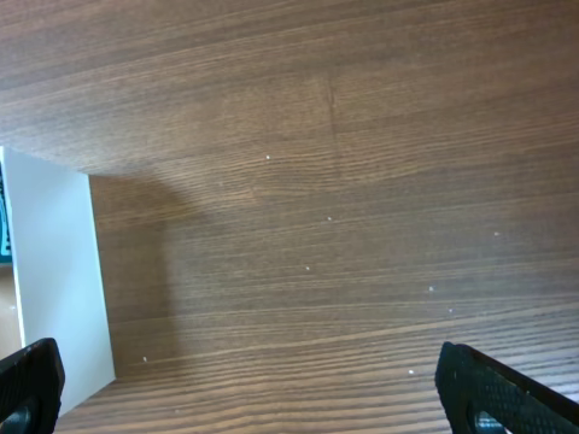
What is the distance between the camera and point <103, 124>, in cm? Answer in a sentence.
That's 34.8 centimeters.
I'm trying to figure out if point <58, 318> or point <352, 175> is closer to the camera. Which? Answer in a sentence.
It looks like point <58, 318> is nearer.
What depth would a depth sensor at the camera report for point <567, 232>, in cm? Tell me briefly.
Around 32.1 centimeters.
